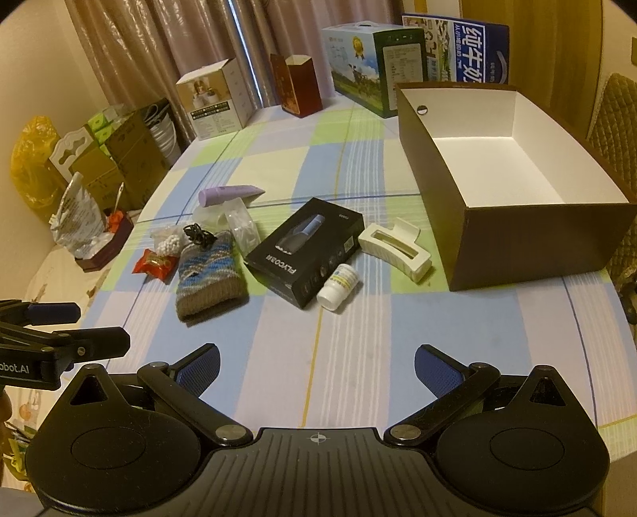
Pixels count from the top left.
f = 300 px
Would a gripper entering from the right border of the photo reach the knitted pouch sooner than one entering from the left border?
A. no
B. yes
A
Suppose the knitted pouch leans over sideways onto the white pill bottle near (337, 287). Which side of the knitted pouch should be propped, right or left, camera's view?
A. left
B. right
B
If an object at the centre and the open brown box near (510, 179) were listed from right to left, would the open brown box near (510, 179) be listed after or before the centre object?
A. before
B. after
A
